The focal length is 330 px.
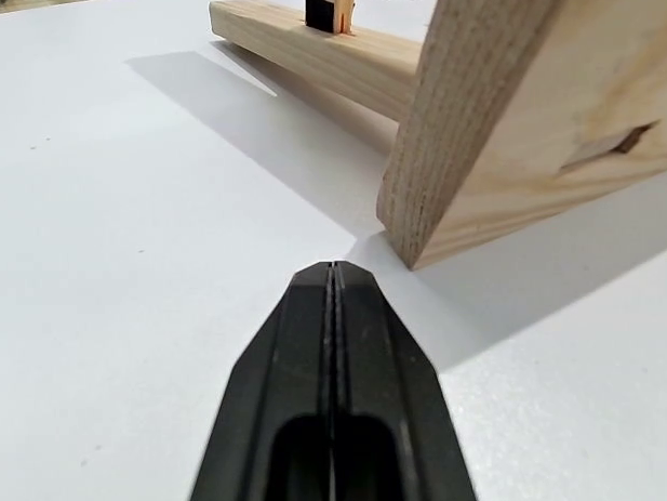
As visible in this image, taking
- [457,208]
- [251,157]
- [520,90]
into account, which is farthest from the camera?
[251,157]

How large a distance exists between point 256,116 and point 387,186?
10.5cm

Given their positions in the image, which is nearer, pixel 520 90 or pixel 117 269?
pixel 520 90

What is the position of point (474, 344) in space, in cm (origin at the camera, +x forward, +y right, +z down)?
(9.4, 4.1, 2.7)

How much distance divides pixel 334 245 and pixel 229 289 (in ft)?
0.13

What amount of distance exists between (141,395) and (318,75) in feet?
0.44

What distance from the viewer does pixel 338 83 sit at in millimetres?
137

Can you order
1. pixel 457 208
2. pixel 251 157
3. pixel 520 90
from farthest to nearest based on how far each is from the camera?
1. pixel 251 157
2. pixel 457 208
3. pixel 520 90

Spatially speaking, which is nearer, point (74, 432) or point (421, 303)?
point (74, 432)

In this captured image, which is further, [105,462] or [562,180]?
[562,180]

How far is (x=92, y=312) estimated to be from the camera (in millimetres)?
95

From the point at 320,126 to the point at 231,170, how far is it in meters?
0.06

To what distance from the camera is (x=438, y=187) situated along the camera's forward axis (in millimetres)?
85

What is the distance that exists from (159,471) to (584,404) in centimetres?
10.5

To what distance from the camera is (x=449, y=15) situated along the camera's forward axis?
0.07 m

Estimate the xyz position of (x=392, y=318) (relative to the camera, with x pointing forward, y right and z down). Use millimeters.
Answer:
(69, 13, 14)

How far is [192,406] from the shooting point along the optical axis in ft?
0.26

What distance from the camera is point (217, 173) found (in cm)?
14.1

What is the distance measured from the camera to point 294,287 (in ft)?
0.26

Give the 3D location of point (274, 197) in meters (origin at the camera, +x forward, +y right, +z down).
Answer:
(0.133, -0.024, -0.021)

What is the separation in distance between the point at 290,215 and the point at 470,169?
69 millimetres

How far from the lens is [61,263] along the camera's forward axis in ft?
0.35

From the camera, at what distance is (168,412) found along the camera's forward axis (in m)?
0.08
